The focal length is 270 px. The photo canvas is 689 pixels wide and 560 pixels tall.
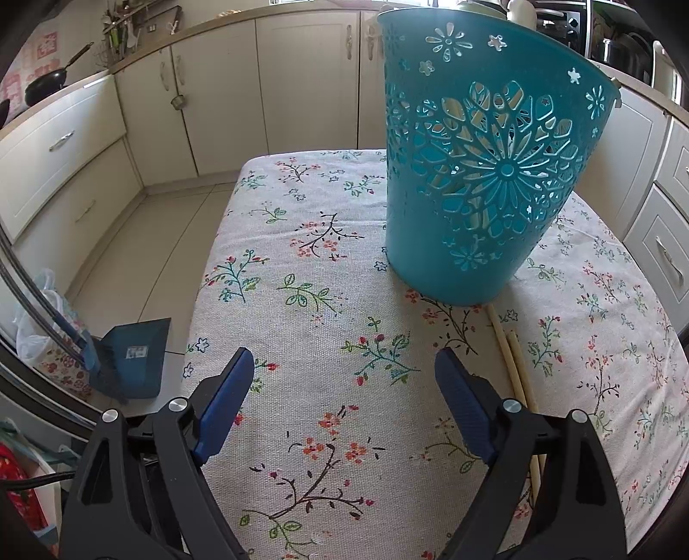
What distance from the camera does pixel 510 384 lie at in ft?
0.405

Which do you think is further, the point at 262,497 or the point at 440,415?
the point at 440,415

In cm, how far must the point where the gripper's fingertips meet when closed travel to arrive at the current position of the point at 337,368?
1.3

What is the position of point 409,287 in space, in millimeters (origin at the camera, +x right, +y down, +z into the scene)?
(44, 5, 172)

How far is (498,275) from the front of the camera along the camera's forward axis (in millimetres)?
137

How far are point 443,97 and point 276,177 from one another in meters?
0.213

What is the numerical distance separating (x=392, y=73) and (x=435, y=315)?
0.138 m

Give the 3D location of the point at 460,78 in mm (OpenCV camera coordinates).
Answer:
(42, -72, 68)

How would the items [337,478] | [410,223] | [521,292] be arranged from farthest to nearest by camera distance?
[521,292], [410,223], [337,478]

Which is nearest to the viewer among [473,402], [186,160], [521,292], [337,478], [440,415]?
[473,402]

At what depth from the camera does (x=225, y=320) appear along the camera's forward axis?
5.87 inches

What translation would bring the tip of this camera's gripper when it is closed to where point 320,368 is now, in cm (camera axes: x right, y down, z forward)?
(-1.1, 1.2, 0.2)

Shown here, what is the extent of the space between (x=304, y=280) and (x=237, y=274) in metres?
0.048

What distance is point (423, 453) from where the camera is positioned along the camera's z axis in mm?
103

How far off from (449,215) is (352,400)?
102 millimetres

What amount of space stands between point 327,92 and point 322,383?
1003mm

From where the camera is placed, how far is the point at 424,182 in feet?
0.373

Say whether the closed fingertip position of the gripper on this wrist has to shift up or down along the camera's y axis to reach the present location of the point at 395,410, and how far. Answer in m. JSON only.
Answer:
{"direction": "down", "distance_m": 0.031}

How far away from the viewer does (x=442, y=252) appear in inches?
5.32

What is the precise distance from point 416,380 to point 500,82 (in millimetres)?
141

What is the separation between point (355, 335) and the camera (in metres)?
0.148

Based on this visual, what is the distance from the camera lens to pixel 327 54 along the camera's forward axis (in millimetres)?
681

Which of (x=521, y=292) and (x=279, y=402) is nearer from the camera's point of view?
(x=279, y=402)

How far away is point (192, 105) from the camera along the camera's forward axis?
77.6cm

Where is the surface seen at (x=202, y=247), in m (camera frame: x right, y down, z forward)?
(-0.487, -0.112, 0.824)

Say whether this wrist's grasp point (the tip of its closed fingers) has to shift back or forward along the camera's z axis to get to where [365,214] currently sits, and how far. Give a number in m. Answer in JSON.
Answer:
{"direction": "forward", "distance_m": 0.090}
